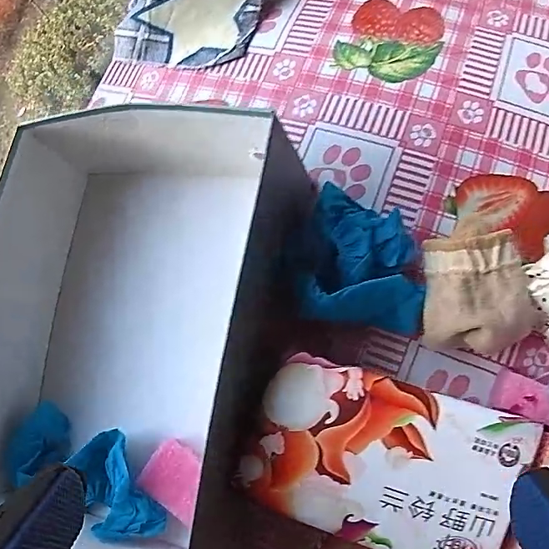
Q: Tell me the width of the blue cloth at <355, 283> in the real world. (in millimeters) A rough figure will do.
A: 63 mm
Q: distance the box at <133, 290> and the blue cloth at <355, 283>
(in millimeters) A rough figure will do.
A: 179 mm
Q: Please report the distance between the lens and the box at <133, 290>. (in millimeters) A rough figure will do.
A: 378 mm
